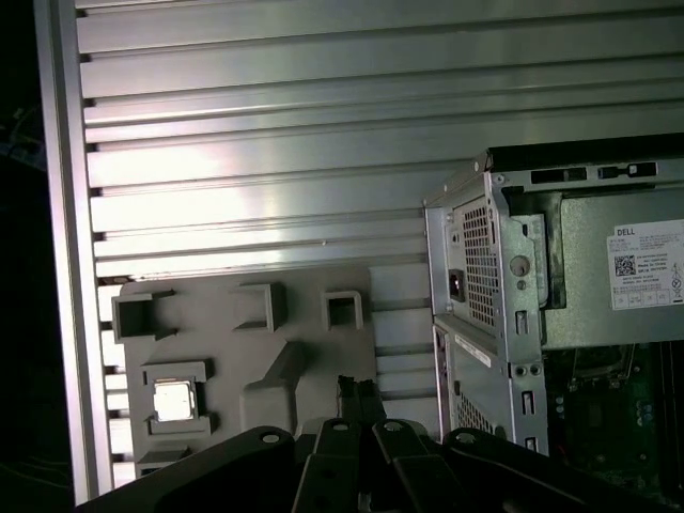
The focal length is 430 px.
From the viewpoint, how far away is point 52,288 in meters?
1.215

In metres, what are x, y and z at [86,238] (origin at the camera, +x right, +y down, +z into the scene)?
(-0.227, -0.023, 0.375)

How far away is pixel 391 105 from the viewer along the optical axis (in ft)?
1.208

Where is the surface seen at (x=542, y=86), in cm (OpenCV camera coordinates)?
(17.6, -15.5, 36.4)

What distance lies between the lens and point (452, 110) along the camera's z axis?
0.367 m

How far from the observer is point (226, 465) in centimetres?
9.5

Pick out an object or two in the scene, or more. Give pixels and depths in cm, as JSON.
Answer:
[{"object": "grey holder plate", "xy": [230, 342], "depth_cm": 36.8}, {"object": "cpu", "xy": [173, 401], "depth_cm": 35.7}]

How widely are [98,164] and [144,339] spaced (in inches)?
6.56

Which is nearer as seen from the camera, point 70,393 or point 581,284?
point 581,284

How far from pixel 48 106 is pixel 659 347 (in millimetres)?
569

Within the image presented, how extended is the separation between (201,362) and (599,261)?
300mm

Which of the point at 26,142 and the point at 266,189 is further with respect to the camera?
the point at 26,142

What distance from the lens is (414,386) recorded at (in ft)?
1.219

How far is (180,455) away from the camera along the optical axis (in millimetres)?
354

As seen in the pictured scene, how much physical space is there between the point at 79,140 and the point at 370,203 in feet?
0.871

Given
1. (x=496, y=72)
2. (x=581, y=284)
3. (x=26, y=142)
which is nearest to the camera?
(x=581, y=284)

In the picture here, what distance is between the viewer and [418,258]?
0.371 m

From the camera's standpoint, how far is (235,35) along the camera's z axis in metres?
0.369
